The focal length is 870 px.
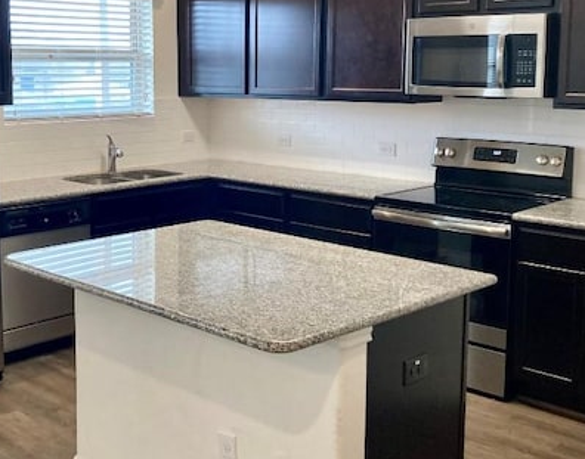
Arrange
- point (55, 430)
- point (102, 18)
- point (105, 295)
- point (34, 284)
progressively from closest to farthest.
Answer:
1. point (105, 295)
2. point (55, 430)
3. point (34, 284)
4. point (102, 18)

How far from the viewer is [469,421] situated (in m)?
4.02

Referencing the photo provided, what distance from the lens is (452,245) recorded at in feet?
14.2

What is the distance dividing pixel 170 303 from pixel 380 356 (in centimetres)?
64

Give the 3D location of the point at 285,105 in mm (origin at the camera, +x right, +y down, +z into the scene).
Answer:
(-45, -840, 5855)

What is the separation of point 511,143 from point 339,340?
265cm

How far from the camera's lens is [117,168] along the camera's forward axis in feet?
18.9

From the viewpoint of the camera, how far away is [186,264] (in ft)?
9.89

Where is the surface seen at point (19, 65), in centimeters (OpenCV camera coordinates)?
(-166, -100, 518)

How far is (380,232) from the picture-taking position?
4.65 meters

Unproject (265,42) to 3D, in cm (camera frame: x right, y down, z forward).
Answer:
(-17, -119, 546)

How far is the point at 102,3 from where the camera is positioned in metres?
5.60

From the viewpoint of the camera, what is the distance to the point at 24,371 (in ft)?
15.1

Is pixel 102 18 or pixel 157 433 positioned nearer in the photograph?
pixel 157 433

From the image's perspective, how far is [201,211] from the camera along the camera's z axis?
561 cm

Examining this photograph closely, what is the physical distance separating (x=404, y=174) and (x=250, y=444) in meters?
2.86

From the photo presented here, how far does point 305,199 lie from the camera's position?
508 cm

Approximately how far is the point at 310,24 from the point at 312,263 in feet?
8.30

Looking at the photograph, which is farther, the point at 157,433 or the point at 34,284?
the point at 34,284

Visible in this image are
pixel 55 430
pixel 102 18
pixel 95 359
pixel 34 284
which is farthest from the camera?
pixel 102 18

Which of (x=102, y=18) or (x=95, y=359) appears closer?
(x=95, y=359)

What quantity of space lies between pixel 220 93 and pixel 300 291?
11.0ft

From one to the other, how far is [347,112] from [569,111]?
1.48 metres
